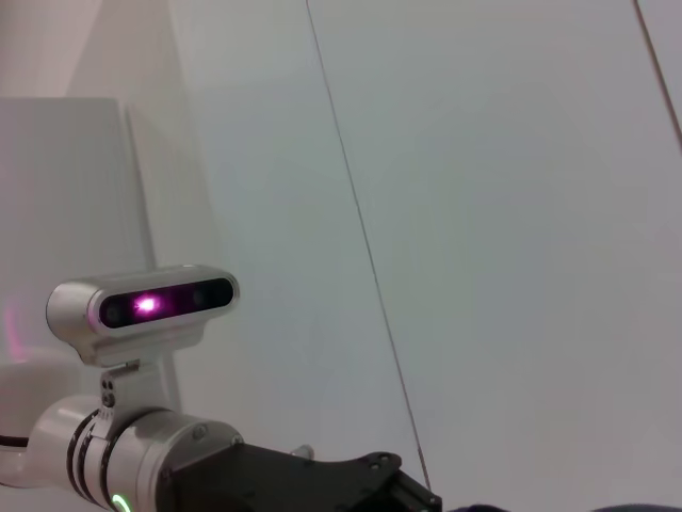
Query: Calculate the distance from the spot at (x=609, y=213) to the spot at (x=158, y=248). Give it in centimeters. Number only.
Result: 104.4
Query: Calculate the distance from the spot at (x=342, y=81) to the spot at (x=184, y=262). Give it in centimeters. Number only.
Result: 61.0
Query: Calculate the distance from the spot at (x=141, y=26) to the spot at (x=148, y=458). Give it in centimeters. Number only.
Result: 112.4
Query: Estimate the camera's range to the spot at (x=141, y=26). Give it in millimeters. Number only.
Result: 1241
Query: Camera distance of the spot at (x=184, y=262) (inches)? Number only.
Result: 48.9
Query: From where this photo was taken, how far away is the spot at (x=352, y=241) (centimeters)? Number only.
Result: 78.9
